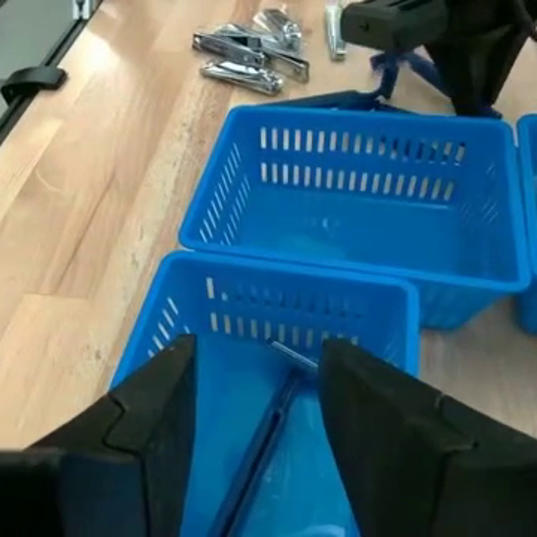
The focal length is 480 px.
Q: how far the thin dark stick near column 251, row 449 from gripper fingers
A: 12.2cm.
